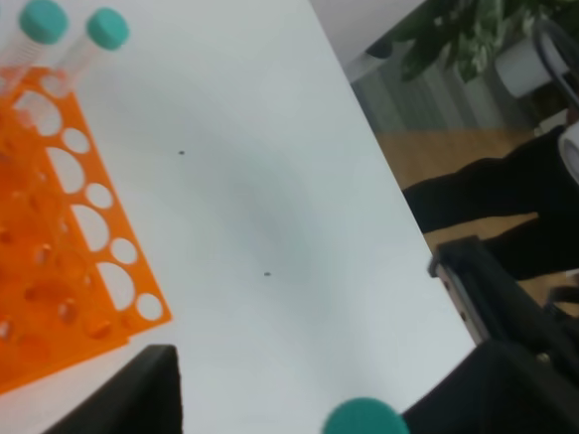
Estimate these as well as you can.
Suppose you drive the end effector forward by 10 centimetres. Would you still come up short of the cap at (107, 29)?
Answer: Yes
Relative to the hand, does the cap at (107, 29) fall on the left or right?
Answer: For the cap at (107, 29), it's left.
